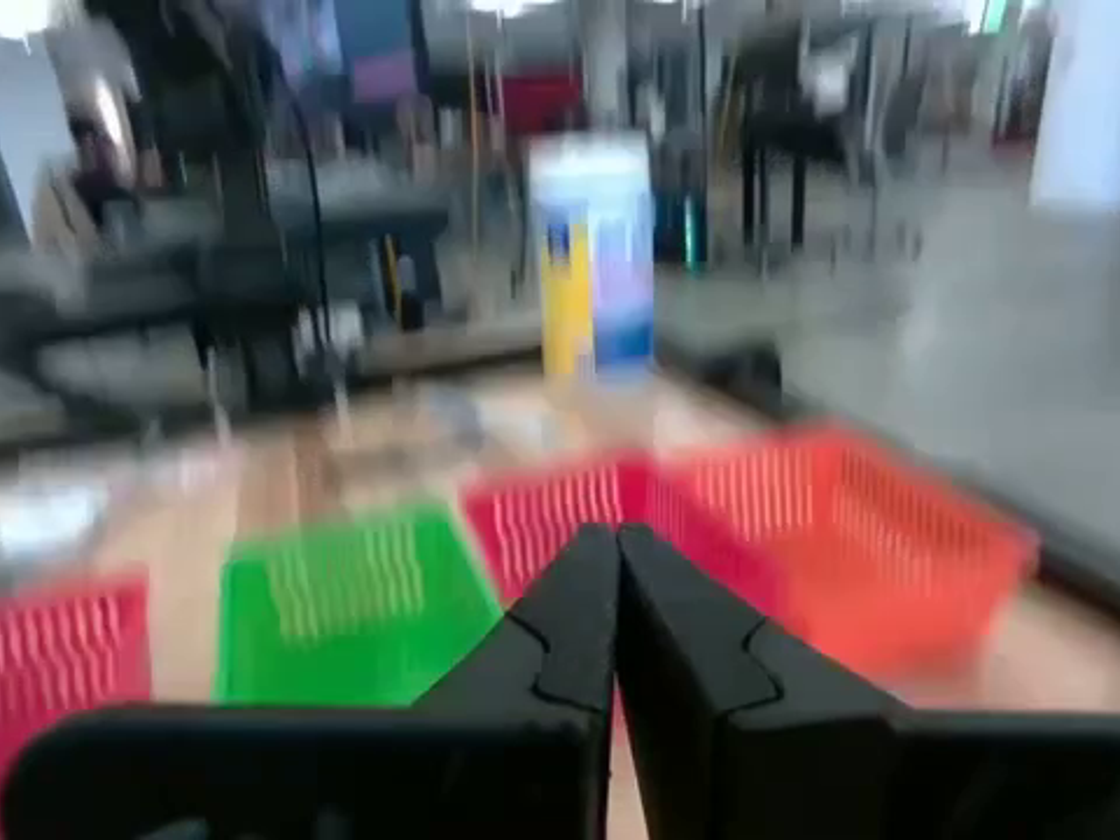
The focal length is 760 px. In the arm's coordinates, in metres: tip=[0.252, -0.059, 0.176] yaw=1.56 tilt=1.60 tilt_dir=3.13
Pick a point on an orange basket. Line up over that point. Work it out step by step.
Orange basket: at (838, 537)
Spot straight below the gripper: below the picture
Offset right in the picture ≈ 0.146 m
Offset up in the picture ≈ 0.302 m
Picture right, in the arm's axes = (cos(yaw), sin(yaw)) = (cos(1.56), sin(1.56)) = (0.011, 1.000)
Picture up, in the arm's axes = (-sin(yaw), cos(yaw)) = (-1.000, 0.011)
Move = offset right · picture right + offset up · picture up = 0.146 · (0.011, 1.000) + 0.302 · (-1.000, 0.011) = (-0.300, 0.149) m
New position = tip + move = (0.252, -0.059) + (-0.300, 0.149) = (-0.048, 0.090) m
Length of the move = √((-0.300)² + 0.149²) = 0.335 m
Lined up before the move (within 0.02 m)? 0.335 ≥ 0.02, so no
